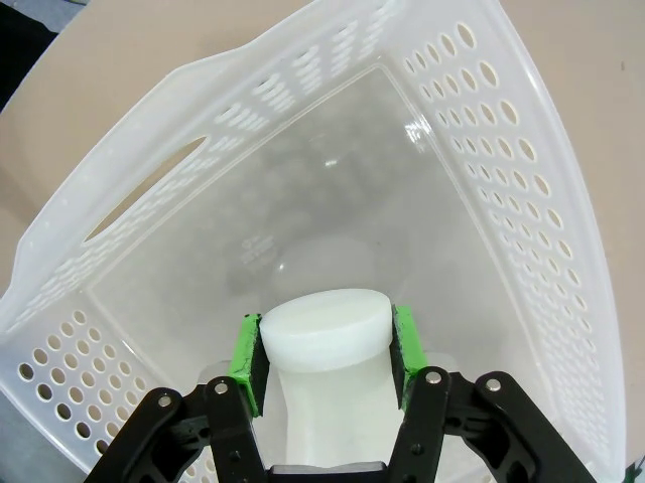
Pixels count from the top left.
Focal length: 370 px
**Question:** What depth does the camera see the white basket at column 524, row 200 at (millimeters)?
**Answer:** about 114 millimeters

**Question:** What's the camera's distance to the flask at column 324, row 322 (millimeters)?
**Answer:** about 135 millimeters

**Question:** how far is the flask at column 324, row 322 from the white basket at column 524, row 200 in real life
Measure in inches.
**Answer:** about 3.4 inches

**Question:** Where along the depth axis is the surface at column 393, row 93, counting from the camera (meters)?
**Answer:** about 0.140 meters

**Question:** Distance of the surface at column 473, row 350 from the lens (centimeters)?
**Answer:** about 18.1 centimeters

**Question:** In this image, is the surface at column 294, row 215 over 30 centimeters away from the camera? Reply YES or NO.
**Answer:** NO

